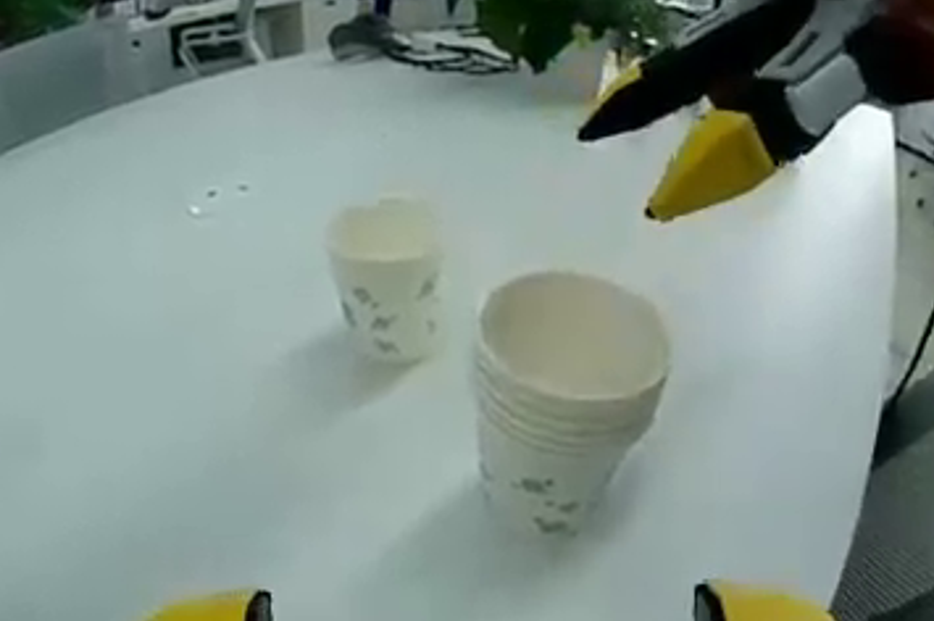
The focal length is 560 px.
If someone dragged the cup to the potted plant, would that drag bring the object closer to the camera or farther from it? farther
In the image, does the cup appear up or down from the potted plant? down
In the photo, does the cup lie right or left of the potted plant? left
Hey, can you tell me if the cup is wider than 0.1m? no
